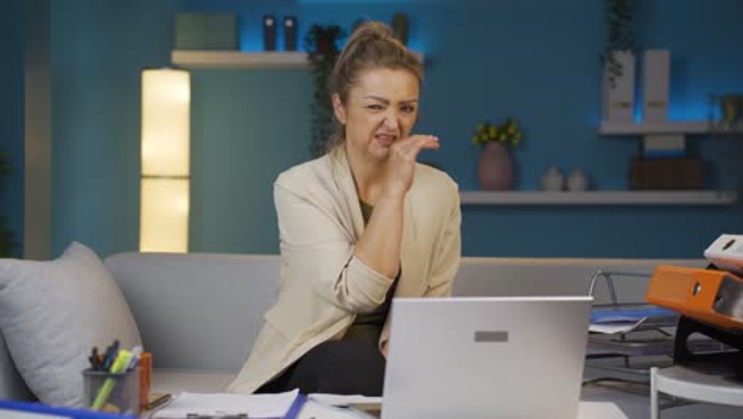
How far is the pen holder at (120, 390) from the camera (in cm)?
139.3
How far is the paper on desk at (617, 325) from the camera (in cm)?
220.3
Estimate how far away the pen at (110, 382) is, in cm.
139.3
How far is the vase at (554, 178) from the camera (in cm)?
598.8
